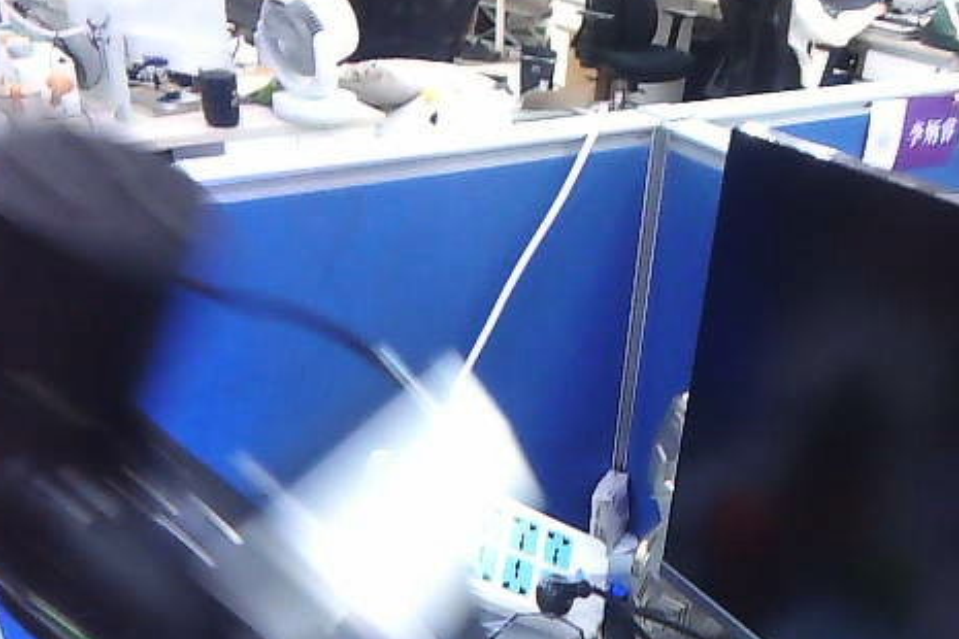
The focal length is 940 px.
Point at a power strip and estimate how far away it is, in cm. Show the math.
Location: (526, 547)
Edges: (522, 610), (557, 522)
Span in pixels = sqrt((557 - 522)^2 + (610 - 522)^2) = 95 px
Real span ≈ 9.2 cm
Depth = focal length * real span / span in pixels = 940 * 9.2 / 95 = 91.0 cm
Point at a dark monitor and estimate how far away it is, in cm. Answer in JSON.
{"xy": [951, 479], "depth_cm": 51.5}
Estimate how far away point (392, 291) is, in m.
0.743
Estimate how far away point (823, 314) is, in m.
0.547
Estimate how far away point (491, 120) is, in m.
2.384
